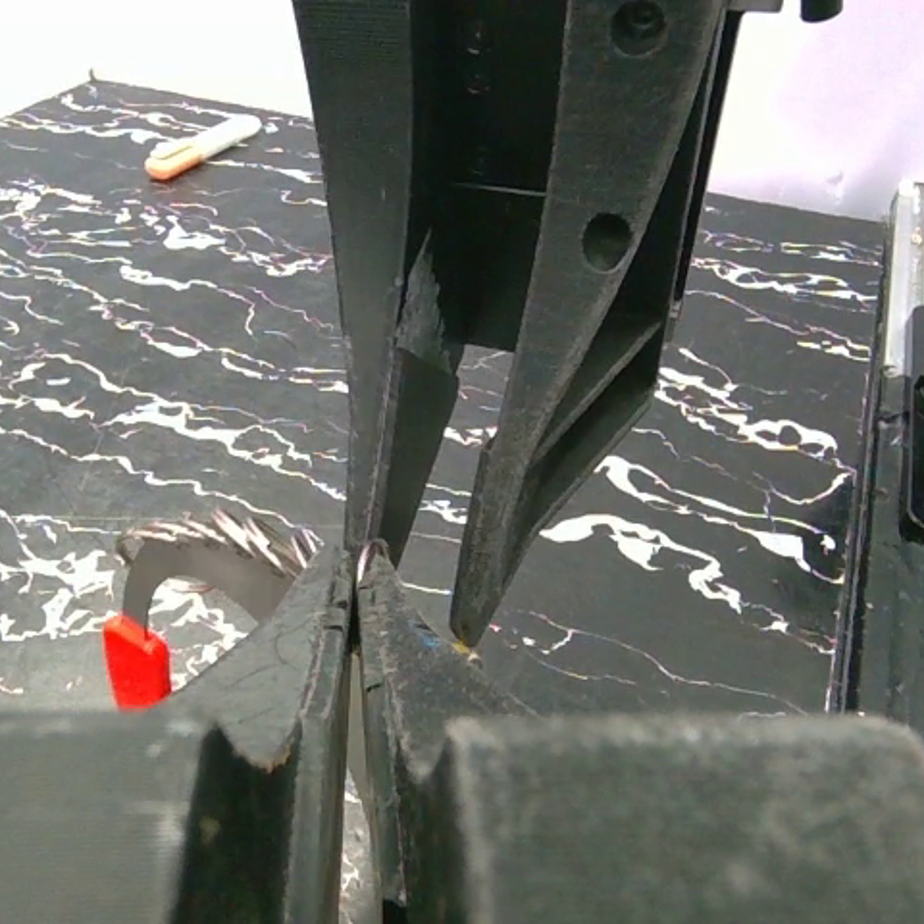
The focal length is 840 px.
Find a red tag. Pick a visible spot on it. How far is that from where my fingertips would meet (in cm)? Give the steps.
Where the fingertips would meet: pixel (354, 569), depth ≈ 14.9 cm
Red tag: pixel (135, 649), depth ≈ 17.8 cm
Forward = object depth - fingertip depth = 17.8 - 14.9 = 2.9 cm
Right of the fingertips ≈ -4.7 cm
Down from the fingertips ≈ 2.1 cm
Total distance = sqrt(forward^2 + right^2 + down^2) = sqrt(2.9^2 + (-4.7)^2 + 2.1^2) = 5.9 cm
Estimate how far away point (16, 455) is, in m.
0.39
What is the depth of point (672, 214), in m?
0.15
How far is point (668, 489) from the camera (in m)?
0.37
